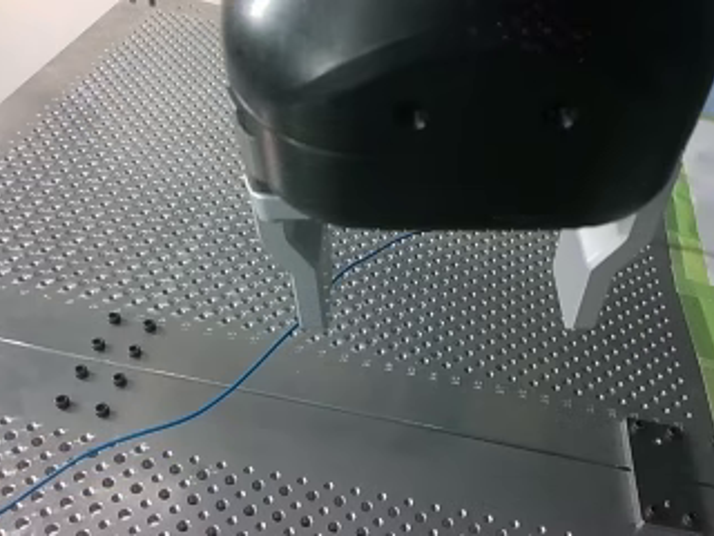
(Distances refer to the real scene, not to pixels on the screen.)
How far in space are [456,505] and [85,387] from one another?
11.69 inches

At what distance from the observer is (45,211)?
0.683 m

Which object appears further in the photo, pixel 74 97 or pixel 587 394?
pixel 74 97

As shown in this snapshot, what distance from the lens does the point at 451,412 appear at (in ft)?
1.837

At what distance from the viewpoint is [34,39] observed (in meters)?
1.738

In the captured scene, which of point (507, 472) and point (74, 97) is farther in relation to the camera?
point (74, 97)

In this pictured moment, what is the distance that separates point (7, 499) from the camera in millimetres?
462

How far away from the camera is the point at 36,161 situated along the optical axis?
739mm

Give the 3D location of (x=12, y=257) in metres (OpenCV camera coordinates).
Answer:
(-0.309, -0.009, 0.630)

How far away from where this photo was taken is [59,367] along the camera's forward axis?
21.50 inches

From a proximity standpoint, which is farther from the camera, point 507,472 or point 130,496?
point 507,472

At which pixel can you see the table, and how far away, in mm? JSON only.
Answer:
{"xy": [81, 202], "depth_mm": 699}

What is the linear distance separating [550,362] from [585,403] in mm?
49

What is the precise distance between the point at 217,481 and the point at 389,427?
5.45 inches

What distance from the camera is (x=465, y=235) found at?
0.741 meters

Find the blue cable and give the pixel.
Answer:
(206,409)

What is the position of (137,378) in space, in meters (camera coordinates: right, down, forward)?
(-0.174, 0.088, 0.547)

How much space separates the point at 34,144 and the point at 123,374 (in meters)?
0.345

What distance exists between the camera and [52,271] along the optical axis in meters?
0.623
